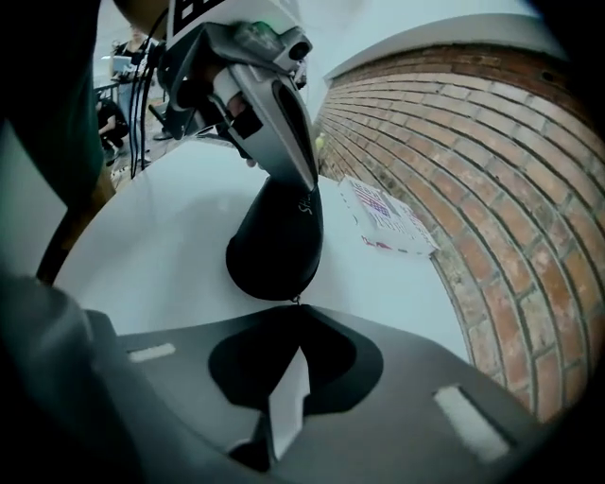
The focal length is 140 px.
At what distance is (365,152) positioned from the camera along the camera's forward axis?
2.049 ft

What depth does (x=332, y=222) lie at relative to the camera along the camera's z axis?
0.217 meters

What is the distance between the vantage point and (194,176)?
6.50 inches

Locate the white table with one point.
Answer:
(160, 218)

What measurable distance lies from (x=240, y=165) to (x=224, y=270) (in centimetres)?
19.6

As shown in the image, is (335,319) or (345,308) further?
(345,308)

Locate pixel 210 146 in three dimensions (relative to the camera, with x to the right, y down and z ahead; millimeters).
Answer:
(-193, -188, 237)

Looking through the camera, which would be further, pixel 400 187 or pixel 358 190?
pixel 400 187

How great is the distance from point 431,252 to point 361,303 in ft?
0.975

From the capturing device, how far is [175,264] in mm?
94

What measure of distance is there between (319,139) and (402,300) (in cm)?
118.8

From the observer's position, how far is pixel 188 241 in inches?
4.36

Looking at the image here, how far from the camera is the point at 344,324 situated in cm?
7.1

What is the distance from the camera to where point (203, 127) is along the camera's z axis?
8.6cm

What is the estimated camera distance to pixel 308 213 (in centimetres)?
10.9

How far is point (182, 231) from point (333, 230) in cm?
18.4

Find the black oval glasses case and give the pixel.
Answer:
[275,249]

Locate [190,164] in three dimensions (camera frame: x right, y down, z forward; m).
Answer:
(-0.177, -0.113, 0.177)

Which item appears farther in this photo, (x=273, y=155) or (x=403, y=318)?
(x=403, y=318)
